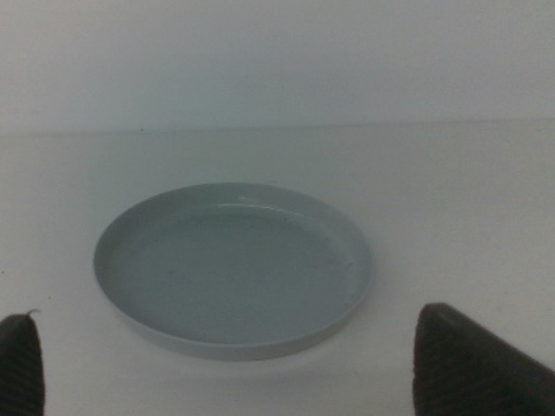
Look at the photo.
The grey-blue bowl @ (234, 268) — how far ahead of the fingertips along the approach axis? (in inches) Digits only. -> 11
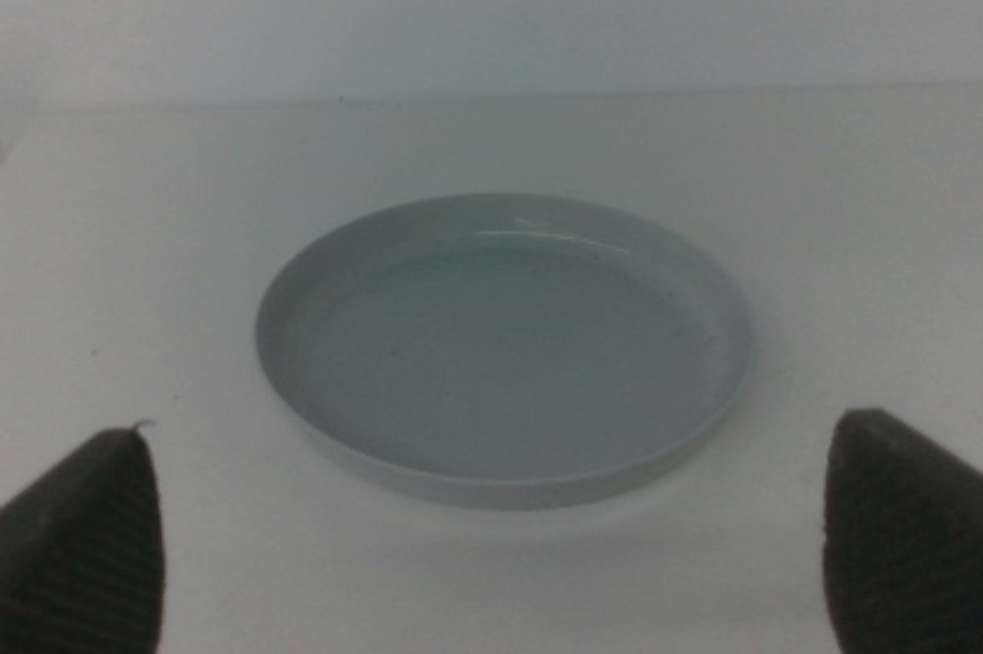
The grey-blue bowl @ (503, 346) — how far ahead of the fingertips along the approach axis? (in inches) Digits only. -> 11
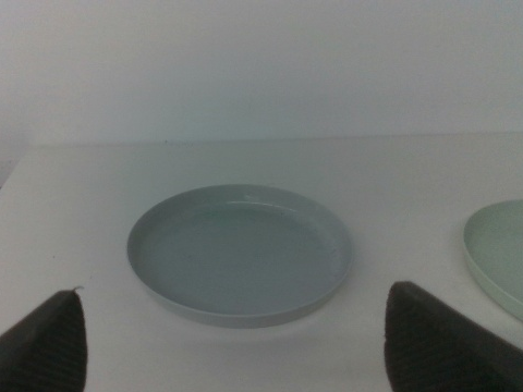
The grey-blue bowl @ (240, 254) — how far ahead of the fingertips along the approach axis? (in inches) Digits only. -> 11
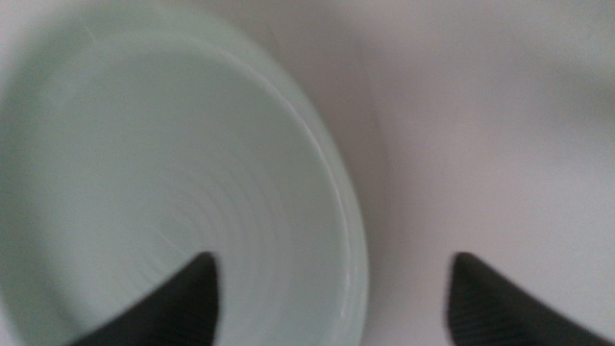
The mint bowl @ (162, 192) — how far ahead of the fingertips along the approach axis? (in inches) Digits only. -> 3
